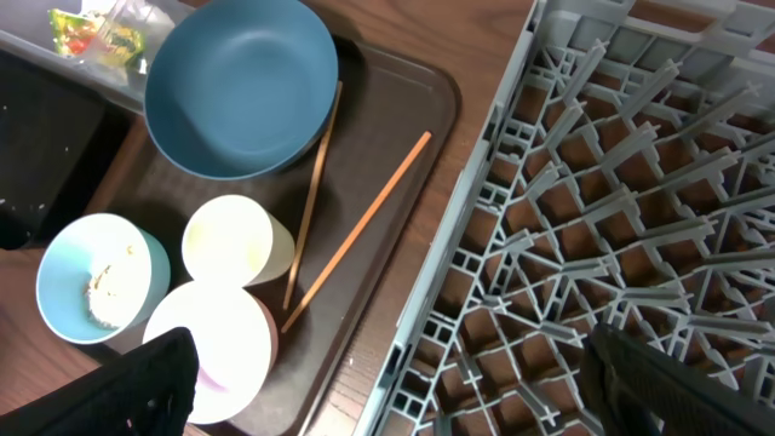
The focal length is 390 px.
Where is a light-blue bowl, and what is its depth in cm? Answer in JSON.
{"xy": [87, 244], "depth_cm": 39.4}
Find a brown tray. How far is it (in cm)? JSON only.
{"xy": [400, 95], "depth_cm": 41.2}
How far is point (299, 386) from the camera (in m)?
0.37
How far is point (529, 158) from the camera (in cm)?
37.7
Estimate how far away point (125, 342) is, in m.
0.40
